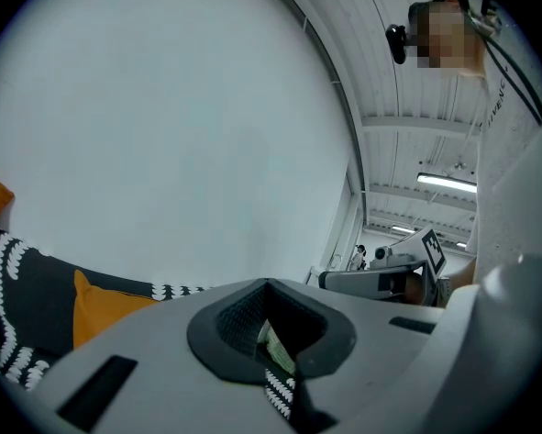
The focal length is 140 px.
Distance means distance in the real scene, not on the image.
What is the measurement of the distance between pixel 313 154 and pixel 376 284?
104.9cm

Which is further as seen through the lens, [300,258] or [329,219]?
[329,219]

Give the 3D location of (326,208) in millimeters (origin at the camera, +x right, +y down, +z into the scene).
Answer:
(557, -82, 1348)

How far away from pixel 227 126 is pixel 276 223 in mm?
553

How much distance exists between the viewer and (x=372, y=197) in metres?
3.190

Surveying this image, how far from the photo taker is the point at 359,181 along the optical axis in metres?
2.534

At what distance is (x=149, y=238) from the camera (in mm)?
344

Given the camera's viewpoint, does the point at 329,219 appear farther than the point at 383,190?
No

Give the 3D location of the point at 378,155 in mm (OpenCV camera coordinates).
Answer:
(1862, -1046, 1934)

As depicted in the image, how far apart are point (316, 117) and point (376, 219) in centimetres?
438.4

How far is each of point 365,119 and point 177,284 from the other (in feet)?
8.005

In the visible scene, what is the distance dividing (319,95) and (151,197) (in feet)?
4.584

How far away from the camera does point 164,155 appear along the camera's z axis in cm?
33.6

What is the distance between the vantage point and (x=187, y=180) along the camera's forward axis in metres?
0.408

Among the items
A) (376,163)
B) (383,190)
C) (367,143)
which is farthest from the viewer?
(383,190)

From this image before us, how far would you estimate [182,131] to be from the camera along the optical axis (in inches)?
14.03

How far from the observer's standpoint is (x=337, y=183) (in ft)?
4.981

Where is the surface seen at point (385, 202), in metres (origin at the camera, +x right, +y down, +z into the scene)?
(3.037, -0.369, 3.074)

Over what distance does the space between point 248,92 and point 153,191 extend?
570 millimetres

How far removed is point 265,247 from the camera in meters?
0.766

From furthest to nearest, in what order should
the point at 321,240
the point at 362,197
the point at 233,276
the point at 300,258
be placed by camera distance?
the point at 362,197
the point at 321,240
the point at 300,258
the point at 233,276

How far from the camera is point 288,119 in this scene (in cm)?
70.7

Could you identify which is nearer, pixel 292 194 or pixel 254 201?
pixel 254 201
